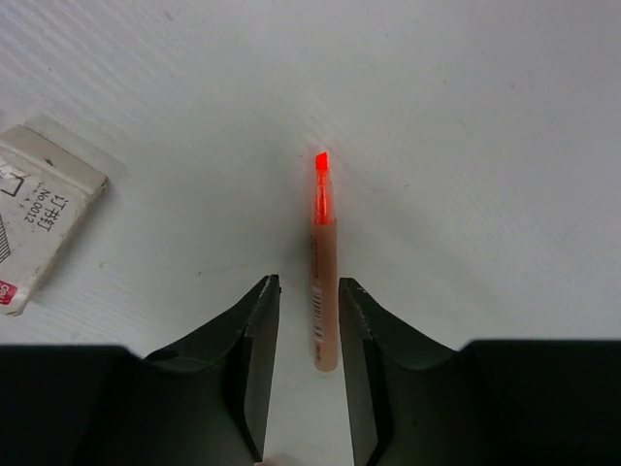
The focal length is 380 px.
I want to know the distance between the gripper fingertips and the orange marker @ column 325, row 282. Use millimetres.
Estimated at 14 millimetres.
